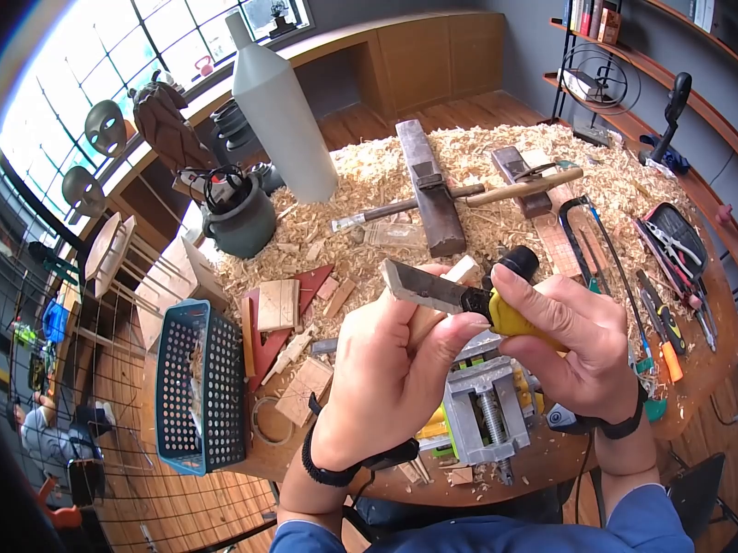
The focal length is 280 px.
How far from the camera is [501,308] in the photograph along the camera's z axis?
149 mm

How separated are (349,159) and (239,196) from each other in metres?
0.288

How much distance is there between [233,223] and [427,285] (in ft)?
1.421

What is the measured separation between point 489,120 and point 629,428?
2.295 meters

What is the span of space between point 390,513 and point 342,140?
7.269 feet

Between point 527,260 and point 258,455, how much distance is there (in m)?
0.551

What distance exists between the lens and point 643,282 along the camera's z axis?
1.175ft

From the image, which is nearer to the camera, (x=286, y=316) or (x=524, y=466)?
(x=524, y=466)

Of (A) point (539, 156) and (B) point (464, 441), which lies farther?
(A) point (539, 156)

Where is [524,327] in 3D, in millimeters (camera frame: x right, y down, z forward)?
(95, 31, 153)

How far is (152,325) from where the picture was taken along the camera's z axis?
44.6cm

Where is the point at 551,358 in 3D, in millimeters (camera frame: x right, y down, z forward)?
(114, 52, 147)

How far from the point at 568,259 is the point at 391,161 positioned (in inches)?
16.48

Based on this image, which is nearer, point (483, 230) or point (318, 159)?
point (483, 230)

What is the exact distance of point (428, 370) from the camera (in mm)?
150

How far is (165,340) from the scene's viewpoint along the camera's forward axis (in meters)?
0.405

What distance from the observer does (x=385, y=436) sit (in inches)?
6.00

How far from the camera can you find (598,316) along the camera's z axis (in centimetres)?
13.3

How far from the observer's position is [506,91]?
1886 mm

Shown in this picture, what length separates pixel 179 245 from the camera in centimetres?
52.3

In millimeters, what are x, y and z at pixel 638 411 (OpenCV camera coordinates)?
(231, 119, 139)
